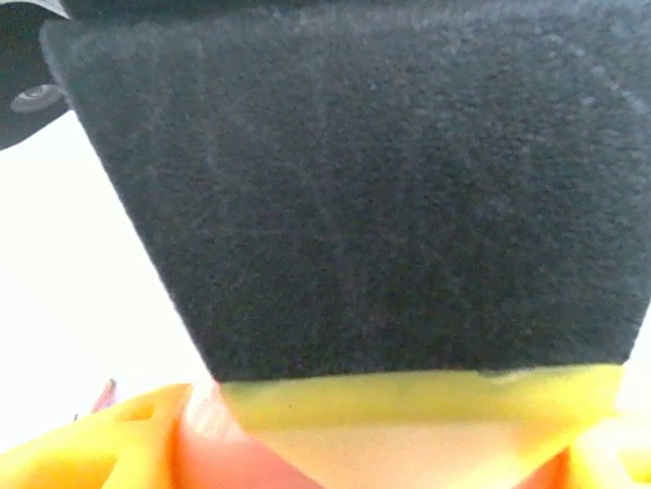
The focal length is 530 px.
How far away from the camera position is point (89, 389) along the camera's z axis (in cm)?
23.0

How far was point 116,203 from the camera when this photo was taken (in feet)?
0.871

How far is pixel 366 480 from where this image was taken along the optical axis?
5.7cm

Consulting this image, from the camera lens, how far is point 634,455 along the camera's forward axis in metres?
0.068

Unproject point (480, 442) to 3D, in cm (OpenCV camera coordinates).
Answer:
(1.4, 1.8, 4.8)

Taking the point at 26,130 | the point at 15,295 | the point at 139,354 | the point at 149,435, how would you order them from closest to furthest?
1. the point at 149,435
2. the point at 26,130
3. the point at 139,354
4. the point at 15,295

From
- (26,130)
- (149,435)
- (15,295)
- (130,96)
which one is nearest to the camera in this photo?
(130,96)

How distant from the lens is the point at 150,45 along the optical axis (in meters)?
0.038

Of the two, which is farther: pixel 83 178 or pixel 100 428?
pixel 83 178

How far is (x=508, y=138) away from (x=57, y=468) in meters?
0.071

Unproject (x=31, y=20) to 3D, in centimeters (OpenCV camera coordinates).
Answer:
(-4.6, -3.5, 8.5)

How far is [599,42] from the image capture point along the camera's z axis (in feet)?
0.115

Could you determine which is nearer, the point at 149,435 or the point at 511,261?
the point at 511,261

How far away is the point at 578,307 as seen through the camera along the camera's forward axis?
0.137 feet

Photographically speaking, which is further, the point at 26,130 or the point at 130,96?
the point at 26,130

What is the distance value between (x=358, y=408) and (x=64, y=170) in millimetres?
279

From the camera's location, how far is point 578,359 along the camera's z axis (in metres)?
0.044

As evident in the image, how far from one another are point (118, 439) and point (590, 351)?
6.3 cm

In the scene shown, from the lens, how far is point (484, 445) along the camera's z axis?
0.048m

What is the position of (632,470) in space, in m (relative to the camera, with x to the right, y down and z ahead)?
(0.040, 0.030, 0.068)

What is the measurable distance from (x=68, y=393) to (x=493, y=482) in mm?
218

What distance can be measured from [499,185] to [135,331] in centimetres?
22.1
